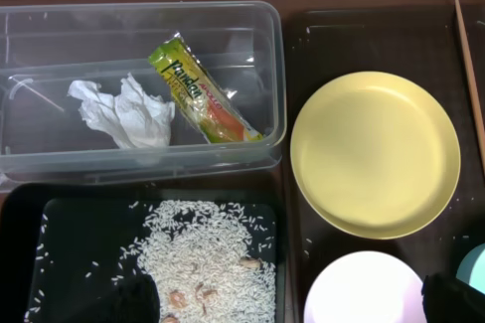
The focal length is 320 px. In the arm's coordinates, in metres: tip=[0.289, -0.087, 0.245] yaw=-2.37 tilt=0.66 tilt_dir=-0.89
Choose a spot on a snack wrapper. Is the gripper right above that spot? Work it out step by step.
Snack wrapper: at (208, 109)
Going straight down, the gripper lands at: (271, 257)
Gap right in the picture ≈ -0.069 m
Gap up in the picture ≈ 0.150 m
Picture right, in the arm's axes = (cos(yaw), sin(yaw)) = (cos(-2.37), sin(-2.37)) = (-0.717, -0.697)
Picture up, in the arm's axes = (-sin(yaw), cos(yaw)) = (0.697, -0.717)
Move = gap right × picture right + gap up × picture up = -0.069 × (-0.717, -0.697) + 0.150 × (0.697, -0.717) = (0.154, -0.059) m
Goal = tip + move = (0.289, -0.087) + (0.154, -0.059) = (0.443, -0.146) m
Length of the move = √(0.154² + (-0.059)²) = 0.165 m
Lined up (within 0.02 m)? 0.165 ≥ 0.02, so no
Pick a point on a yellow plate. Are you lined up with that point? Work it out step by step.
Yellow plate: at (376, 151)
Going straight down, the gripper lands at: (271, 257)
Gap right in the picture ≈ 0.116 m
Gap up in the picture ≈ 0.116 m
Picture right, in the arm's axes = (cos(yaw), sin(yaw)) = (cos(-2.37), sin(-2.37)) = (-0.717, -0.697)
Picture up, in the arm's axes = (-sin(yaw), cos(yaw)) = (0.697, -0.717)
Move = gap right × picture right + gap up × picture up = 0.116 × (-0.717, -0.697) + 0.116 × (0.697, -0.717) = (-0.002, -0.164) m
Goal = tip + move = (0.289, -0.087) + (-0.002, -0.164) = (0.287, -0.251) m
Length of the move = √((-0.002)² + (-0.164)²) = 0.164 m
Lined up (within 0.02 m)? 0.164 ≥ 0.02, so no
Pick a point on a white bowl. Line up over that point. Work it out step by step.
White bowl: at (364, 316)
Going straight down, the gripper lands at: (271, 257)
Gap right in the picture ≈ 0.096 m
Gap up in the picture ≈ -0.058 m
Picture right, in the arm's axes = (cos(yaw), sin(yaw)) = (cos(-2.37), sin(-2.37)) = (-0.717, -0.697)
Picture up, in the arm's axes = (-sin(yaw), cos(yaw)) = (0.697, -0.717)
Move = gap right × picture right + gap up × picture up = 0.096 × (-0.717, -0.697) + (-0.058) × (0.697, -0.717) = (-0.109, -0.025) m
Goal = tip + move = (0.289, -0.087) + (-0.109, -0.025) = (0.180, -0.112) m
Length of the move = √((-0.109)² + (-0.025)²) = 0.112 m
Lined up to begin with (within 0.02 m)? 0.112 ≥ 0.02, so no
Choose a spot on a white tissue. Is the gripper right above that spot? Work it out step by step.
White tissue: at (132, 116)
Going straight down, the gripper lands at: (271, 257)
Gap right in the picture ≈ -0.143 m
Gap up in the picture ≈ 0.138 m
Picture right, in the arm's axes = (cos(yaw), sin(yaw)) = (cos(-2.37), sin(-2.37)) = (-0.717, -0.697)
Picture up, in the arm's axes = (-sin(yaw), cos(yaw)) = (0.697, -0.717)
Move = gap right × picture right + gap up × picture up = -0.143 × (-0.717, -0.697) + 0.138 × (0.697, -0.717) = (0.199, 0.001) m
Goal = tip + move = (0.289, -0.087) + (0.199, 0.001) = (0.488, -0.086) m
Length of the move = √(0.199² + 0.001²) = 0.199 m
Lined up (within 0.02 m)? 0.199 ≥ 0.02, so no
